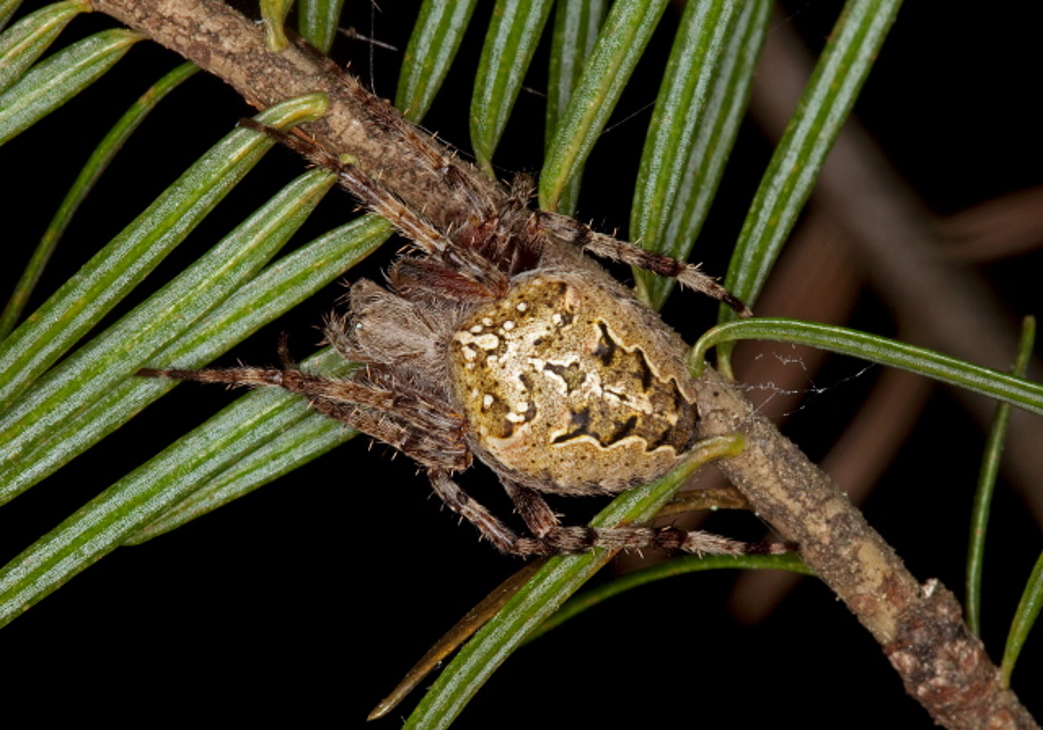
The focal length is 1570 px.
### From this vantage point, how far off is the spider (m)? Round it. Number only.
0.06

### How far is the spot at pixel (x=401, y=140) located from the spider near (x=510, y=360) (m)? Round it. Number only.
0.01

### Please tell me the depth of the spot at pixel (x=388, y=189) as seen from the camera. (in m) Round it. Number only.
0.06

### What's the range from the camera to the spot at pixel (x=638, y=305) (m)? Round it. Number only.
0.06

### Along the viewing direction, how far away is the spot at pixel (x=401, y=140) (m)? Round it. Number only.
0.05

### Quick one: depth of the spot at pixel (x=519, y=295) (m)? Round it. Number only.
0.06

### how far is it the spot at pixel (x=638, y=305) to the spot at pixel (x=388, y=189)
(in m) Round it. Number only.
0.01

